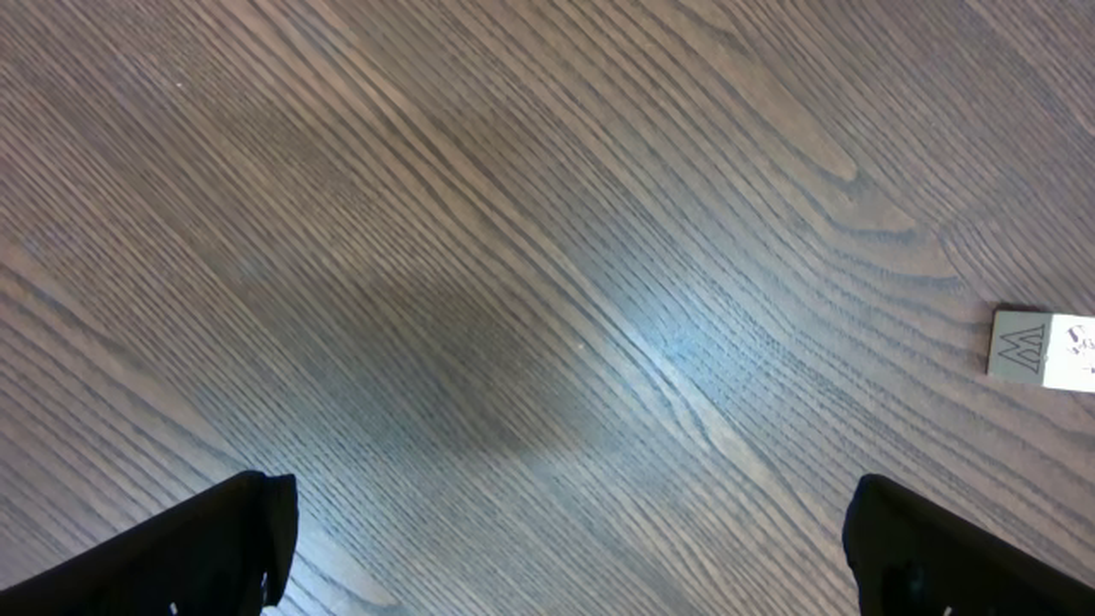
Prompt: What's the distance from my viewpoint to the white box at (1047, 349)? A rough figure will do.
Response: Close to 23 centimeters.

